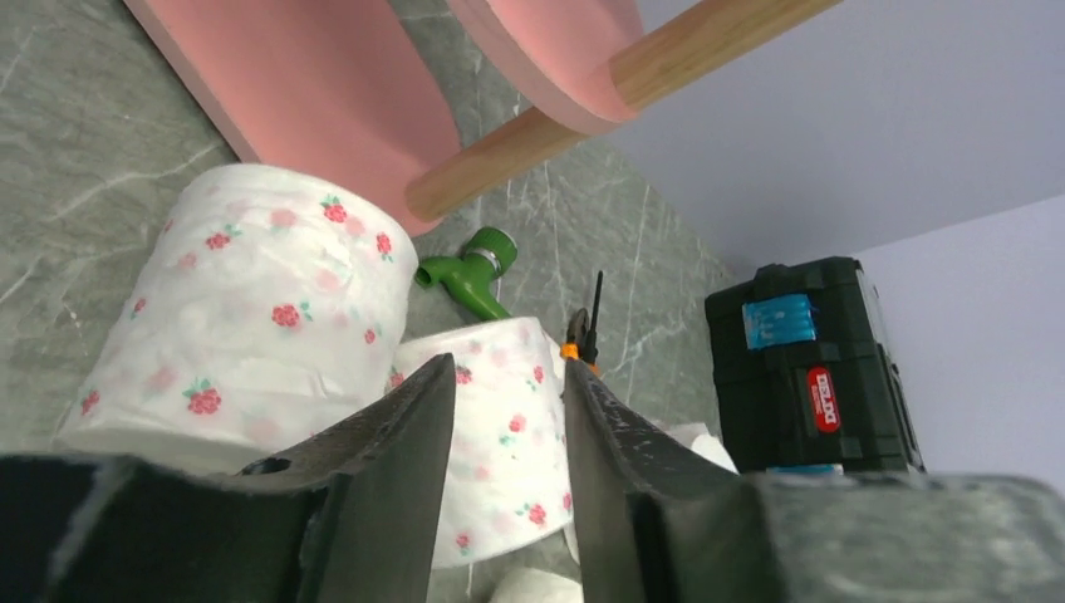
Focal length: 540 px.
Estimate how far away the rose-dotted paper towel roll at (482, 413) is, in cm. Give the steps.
Real size ≈ 11.2 cm
Endpoints: (463, 328), (514, 549)
Size in pixels = sqrt((514 - 463)^2 + (549 - 328)^2) = 227 px
Depth = focal length * real size / size in pixels = 540 * 11.2 / 227 = 26.6 cm
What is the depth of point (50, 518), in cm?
3.2
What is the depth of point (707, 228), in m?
0.875
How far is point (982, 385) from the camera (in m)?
0.720
